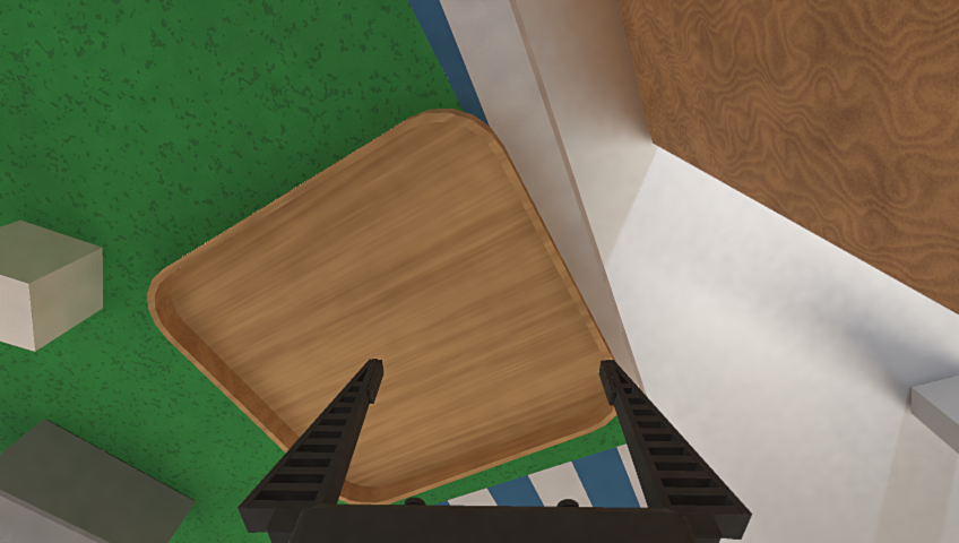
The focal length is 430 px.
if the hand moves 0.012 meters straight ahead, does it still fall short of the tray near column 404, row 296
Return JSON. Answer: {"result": true}
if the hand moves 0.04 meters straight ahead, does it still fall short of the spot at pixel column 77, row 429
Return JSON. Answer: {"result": false}
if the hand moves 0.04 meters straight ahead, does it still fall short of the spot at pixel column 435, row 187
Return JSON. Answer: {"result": false}
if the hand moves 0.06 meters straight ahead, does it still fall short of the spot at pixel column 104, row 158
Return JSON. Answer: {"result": false}
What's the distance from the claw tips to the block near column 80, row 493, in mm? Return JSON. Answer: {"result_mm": 212}
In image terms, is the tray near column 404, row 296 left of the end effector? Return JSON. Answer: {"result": true}
